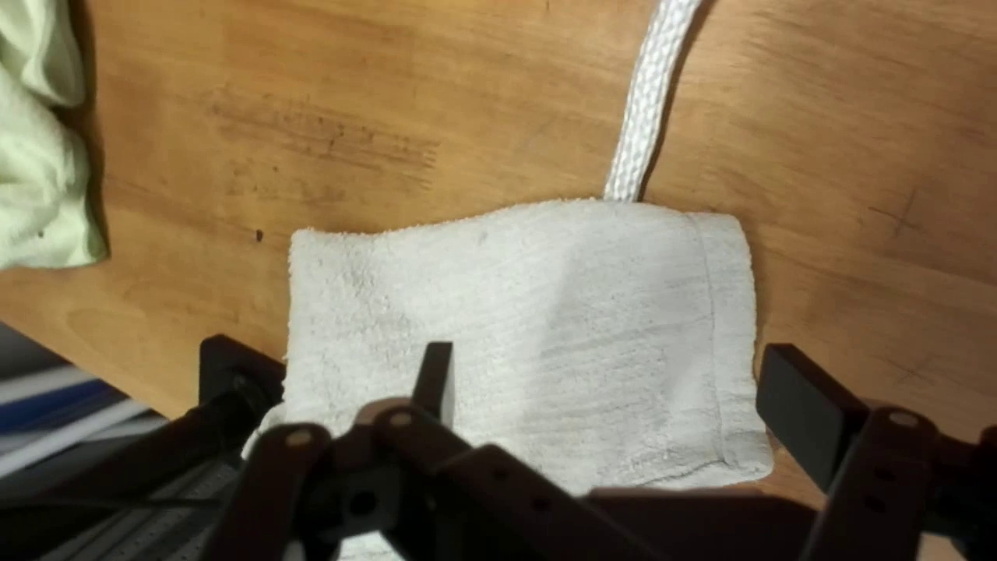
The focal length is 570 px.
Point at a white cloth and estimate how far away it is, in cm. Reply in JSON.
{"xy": [506, 297], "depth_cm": 22.9}
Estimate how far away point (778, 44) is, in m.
0.188
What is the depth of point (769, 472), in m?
0.212
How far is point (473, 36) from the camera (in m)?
0.232
